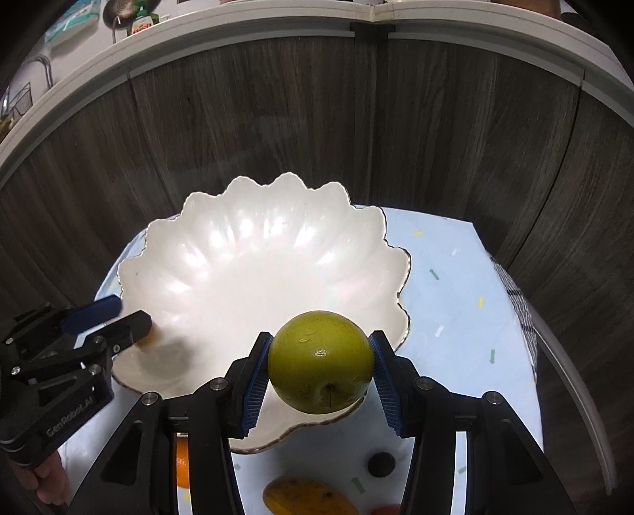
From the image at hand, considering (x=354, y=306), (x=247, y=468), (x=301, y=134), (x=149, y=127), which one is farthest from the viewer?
(x=301, y=134)

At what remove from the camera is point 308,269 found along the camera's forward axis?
266 millimetres

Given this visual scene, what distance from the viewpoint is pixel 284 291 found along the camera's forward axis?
0.821 feet

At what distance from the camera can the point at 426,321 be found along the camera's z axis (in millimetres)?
221

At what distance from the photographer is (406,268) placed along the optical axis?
18.0cm

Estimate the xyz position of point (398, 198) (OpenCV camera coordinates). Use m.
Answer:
(0.168, -0.162, 0.494)

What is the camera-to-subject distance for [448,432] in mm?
48

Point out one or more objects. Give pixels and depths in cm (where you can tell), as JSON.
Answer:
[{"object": "yellow-orange mango", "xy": [305, 499]}, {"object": "small dark round fruit", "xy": [381, 464], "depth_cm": 13.7}, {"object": "green apple", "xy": [321, 363], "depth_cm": 8.6}, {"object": "light blue cloth", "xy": [456, 285], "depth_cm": 24.3}]

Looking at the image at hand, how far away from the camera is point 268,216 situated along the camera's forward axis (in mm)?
286

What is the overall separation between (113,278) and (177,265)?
0.144 m

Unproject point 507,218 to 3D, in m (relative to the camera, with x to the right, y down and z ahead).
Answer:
(0.266, -0.078, 0.266)

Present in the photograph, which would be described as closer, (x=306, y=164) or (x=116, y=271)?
(x=116, y=271)

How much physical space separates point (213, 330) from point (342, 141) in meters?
0.440

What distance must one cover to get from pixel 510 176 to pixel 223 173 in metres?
0.468

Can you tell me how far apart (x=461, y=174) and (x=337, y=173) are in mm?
279

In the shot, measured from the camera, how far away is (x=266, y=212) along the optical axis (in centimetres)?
28.5

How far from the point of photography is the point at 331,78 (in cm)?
34.7
